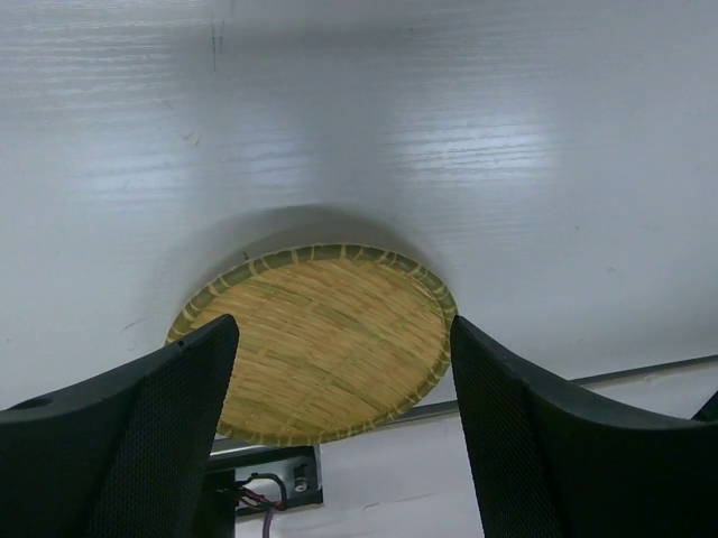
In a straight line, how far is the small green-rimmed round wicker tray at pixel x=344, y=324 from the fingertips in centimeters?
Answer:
11.9 centimeters
